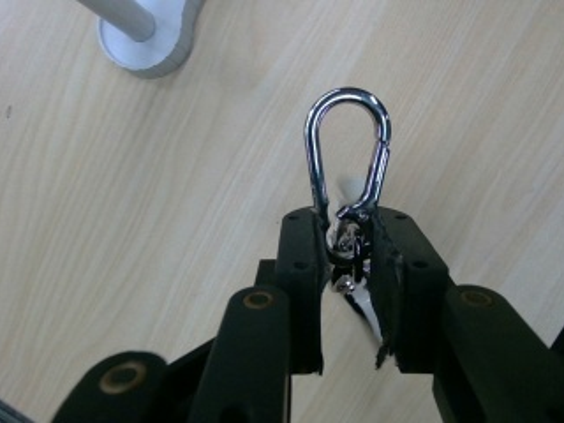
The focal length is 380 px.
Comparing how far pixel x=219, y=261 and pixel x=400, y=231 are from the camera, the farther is pixel x=219, y=261.
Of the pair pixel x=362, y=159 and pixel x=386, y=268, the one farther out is pixel x=362, y=159.
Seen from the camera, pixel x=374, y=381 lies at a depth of 23.8 centimetres.
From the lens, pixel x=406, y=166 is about 23.0 centimetres away.
